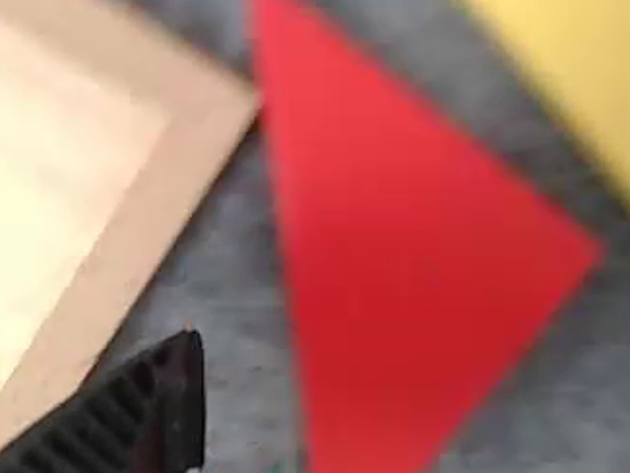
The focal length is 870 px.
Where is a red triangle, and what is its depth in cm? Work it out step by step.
Location: (429, 262)
Edge pixels: (287, 273), (586, 233)
Size in pixels = √((586 − 287)² + (273 − 233)²) = 302 px
Actual size ≈ 4.8 cm
Depth = focal length × actual size ÷ size in pixels = 870 × 4.8 ÷ 302 = 13.8 cm
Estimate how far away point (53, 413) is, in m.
0.102
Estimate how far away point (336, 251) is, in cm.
13.7
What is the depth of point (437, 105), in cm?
14.3
